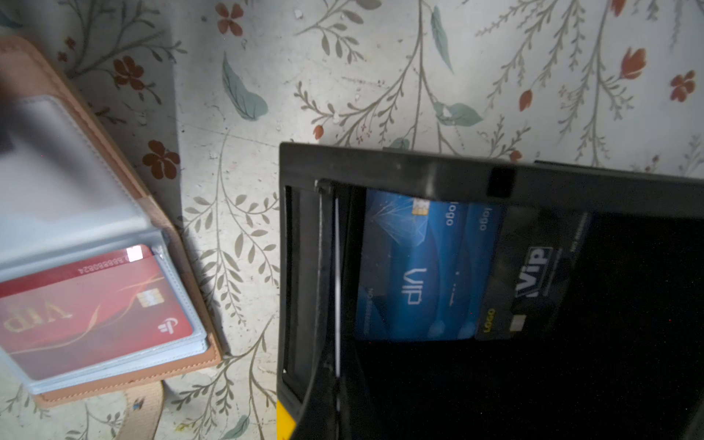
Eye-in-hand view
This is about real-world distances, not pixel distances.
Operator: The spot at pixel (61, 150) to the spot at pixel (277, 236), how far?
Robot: 10cm.
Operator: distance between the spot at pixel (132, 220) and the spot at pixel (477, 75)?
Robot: 18cm.
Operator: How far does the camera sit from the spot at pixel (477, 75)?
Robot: 12cm.
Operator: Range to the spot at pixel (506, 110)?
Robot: 13cm.
